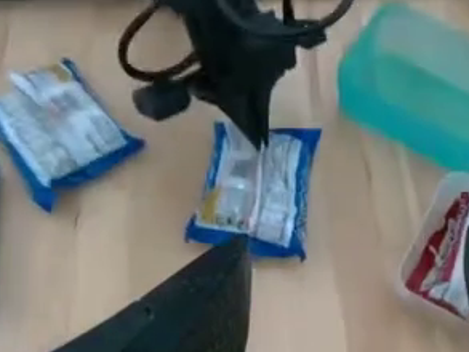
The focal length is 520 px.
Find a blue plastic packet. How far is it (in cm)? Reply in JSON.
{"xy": [68, 143], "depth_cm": 48.7}
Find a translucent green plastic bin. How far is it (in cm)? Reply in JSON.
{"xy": [437, 90], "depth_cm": 58.8}
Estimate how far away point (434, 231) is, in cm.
45.5
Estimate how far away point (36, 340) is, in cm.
43.4
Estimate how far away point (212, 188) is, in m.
0.49
